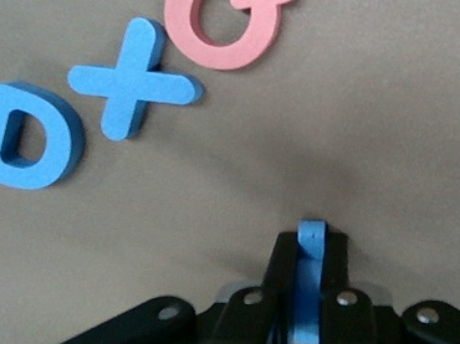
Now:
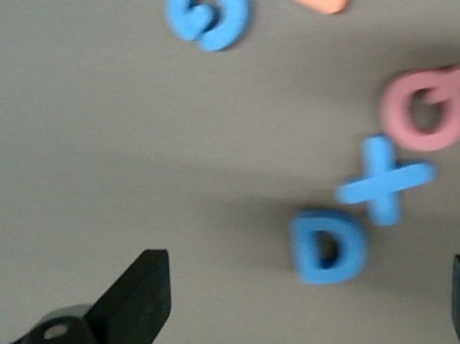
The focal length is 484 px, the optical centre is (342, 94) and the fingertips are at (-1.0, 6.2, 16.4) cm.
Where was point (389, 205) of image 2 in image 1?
[127, 114]
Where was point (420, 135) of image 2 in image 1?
[201, 42]
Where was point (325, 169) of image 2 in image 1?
[68, 37]
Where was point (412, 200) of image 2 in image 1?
[159, 120]
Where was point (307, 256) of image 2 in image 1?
out of view
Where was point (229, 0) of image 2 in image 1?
out of view
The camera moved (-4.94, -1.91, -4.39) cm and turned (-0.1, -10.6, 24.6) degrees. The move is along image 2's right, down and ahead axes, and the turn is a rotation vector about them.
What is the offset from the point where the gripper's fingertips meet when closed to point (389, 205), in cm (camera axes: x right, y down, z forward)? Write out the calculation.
Match in image 1: (127, 114)
Lens distortion: small
Corrected for the turn = (127, 114) rotated by (0.1, 10.6, -24.6) degrees = (250, 176)
Parallax in x = 250 - 389 = -139 px
Pixels from centre = 250 - 342 = -92 px
Depth = (focal length * move right - pixels from centre * move ahead) / parallax = (484 * (-4.94) - (-92) * (-4.39)) / (-139) = (-2390.96 - 403.88) / (-139) = -2794.84 / (-139) = 20.1 cm
Right of the camera = (x - centre x) * depth / focal length = (389 - 342) * 20.1 / 484 = 2.0 cm
Down from the camera = (y - centre y) * depth / focal length = (205 - 94) * 20.1 / 484 = 4.6 cm
From the fingertips = (right, down, depth) - fingertips = (2.0, 4.6, 20.1) - (-1.0, 6.2, 16.4) = (3.0, -1.6, 3.7) cm
Between the fingers? no
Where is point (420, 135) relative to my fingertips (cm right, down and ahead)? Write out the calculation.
Match in image 1: (201, 42)
Lens distortion: small
Corrected for the turn = (201, 42) rotated by (0.1, 10.6, -24.6) degrees = (283, 86)
Parallax in x = 283 - 420 = -137 px
Pixels from centre = 283 - 342 = -59 px
Depth = (focal length * move right - pixels from centre * move ahead) / parallax = (484 * (-4.94) - (-59) * (-4.39)) / (-137) = (-2390.96 - 259.01) / (-137) = -2649.97 / (-137) = 19.3 cm
Right of the camera = (x - centre x) * depth / focal length = (420 - 342) * 19.3 / 484 = 3.1 cm
Down from the camera = (y - centre y) * depth / focal length = (135 - 94) * 19.3 / 484 = 1.6 cm
From the fingertips = (right, down, depth) - fingertips = (3.1, 1.6, 19.3) - (-1.0, 6.2, 16.4) = (4.1, -4.6, 2.9) cm
Between the fingers? no
